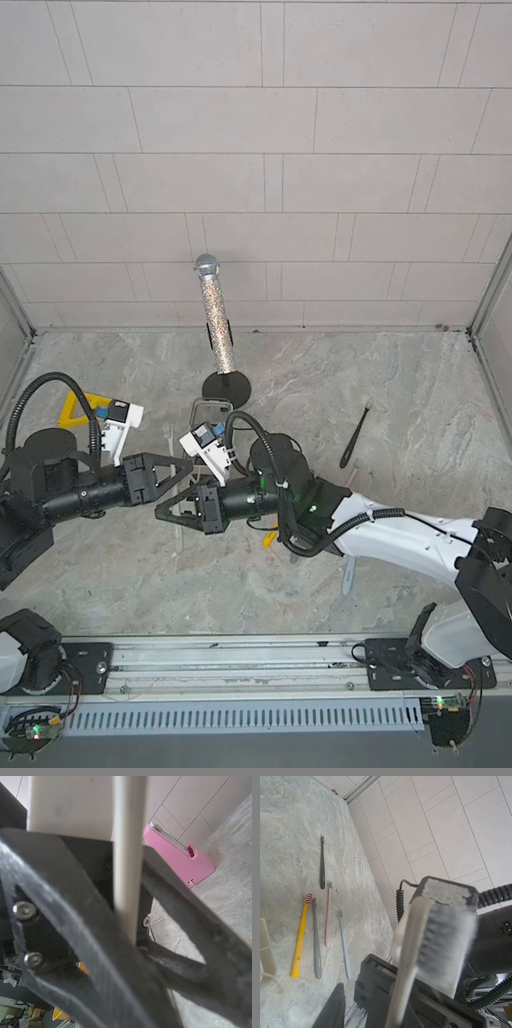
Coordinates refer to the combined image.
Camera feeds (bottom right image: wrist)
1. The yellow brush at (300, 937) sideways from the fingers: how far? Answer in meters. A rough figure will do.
left by 0.14
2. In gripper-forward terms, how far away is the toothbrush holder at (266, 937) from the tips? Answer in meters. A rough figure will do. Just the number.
0.09
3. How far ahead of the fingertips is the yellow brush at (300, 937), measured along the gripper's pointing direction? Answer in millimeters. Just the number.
208
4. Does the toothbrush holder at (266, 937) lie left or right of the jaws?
left
